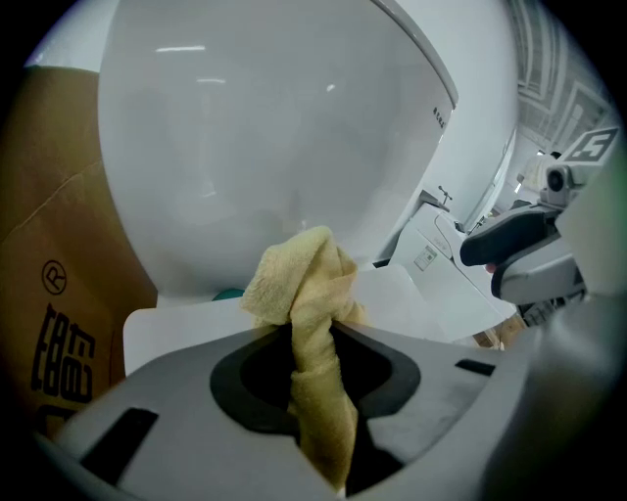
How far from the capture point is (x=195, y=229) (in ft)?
0.329

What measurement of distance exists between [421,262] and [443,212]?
25.6 centimetres

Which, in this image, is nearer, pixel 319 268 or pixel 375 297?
pixel 319 268

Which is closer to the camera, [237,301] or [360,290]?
[237,301]

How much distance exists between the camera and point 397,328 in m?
0.150

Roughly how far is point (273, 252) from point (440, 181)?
963mm

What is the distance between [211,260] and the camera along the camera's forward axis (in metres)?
0.126

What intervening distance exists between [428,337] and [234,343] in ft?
0.753

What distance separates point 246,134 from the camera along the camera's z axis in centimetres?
7.5

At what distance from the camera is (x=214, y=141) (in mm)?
69

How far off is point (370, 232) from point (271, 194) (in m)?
0.153

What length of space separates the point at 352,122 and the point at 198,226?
0.483 feet

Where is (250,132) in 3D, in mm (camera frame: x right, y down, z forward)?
(-40, -75, 75)

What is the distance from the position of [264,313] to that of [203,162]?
10.4 centimetres

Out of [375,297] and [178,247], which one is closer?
[178,247]

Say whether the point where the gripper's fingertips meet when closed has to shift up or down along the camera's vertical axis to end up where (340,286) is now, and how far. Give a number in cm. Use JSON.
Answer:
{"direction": "up", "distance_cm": 2.9}

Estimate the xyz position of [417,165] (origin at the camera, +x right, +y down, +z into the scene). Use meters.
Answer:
(0.140, -0.113, 0.157)

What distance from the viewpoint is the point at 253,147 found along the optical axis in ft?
0.271

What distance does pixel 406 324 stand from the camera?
157 millimetres

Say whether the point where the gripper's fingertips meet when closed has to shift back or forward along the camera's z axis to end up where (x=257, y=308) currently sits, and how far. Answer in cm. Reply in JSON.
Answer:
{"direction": "back", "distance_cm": 3.0}

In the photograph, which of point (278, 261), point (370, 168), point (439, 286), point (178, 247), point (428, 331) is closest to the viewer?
point (278, 261)

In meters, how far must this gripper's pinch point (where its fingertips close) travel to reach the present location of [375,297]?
0.092

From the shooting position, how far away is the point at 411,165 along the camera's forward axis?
15.2cm

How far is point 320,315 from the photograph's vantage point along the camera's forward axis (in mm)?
86

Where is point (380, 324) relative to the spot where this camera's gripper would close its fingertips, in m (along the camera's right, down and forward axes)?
(0.068, 0.029, 0.037)

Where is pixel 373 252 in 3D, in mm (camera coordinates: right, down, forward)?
(112, 4, 260)

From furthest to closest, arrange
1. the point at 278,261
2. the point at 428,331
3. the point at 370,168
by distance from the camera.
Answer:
the point at 428,331 → the point at 370,168 → the point at 278,261
